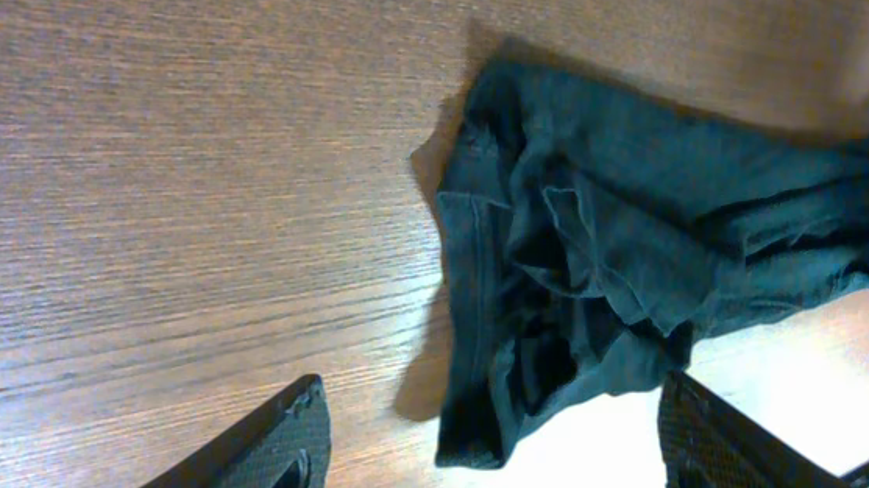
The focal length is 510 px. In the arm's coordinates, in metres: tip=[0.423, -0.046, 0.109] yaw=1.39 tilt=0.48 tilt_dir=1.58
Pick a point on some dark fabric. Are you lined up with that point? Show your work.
Dark fabric: pixel (649, 228)
Spot straight below the gripper: (353, 206)
Error right in the image: about 0.140 m
Error up in the image: about -0.028 m
Image right, in the arm's axes = (cos(yaw), sin(yaw)) = (cos(1.39), sin(1.39)) = (0.180, 0.984)
Image up, in the arm's axes = (-sin(yaw), cos(yaw)) = (-0.984, 0.180)
Move = error right * image right + error up * image up = 0.140 * (0.180, 0.984) + (-0.028) * (-0.984, 0.180) = (0.053, 0.133) m
New position = tip + move = (0.423, -0.046) + (0.053, 0.133) = (0.476, 0.087) m
Distance to move = sqrt(0.053^2 + 0.133^2) = 0.143 m
Lined up (within 0.02 m)? 0.143 >= 0.02, so no
